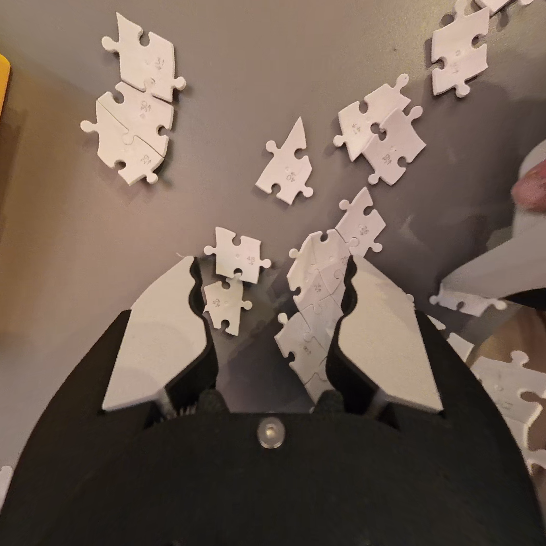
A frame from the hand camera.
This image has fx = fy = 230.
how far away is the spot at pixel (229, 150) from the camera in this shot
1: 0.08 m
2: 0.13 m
2: 0.13 m
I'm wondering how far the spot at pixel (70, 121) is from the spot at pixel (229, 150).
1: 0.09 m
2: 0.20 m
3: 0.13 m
1: 0.09 m
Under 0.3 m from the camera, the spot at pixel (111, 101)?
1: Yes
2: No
1: Yes
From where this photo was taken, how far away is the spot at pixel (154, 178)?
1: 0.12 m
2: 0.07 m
1: 0.12 m
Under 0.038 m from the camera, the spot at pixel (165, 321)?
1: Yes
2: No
2: No
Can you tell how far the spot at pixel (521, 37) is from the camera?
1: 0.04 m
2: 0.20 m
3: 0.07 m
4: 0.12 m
4: 0.12 m
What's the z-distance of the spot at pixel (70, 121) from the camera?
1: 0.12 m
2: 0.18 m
1: 0.12 m
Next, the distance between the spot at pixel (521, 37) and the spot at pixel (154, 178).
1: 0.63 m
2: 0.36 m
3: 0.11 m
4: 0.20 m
4: 0.20 m
